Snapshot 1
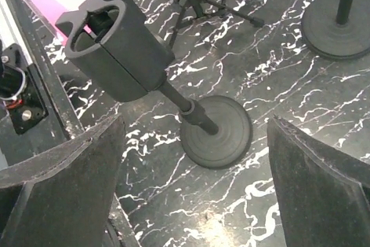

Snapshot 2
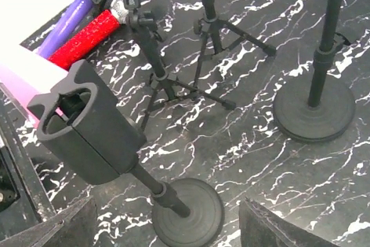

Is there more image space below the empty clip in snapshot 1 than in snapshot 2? yes
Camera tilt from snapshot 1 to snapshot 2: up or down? up
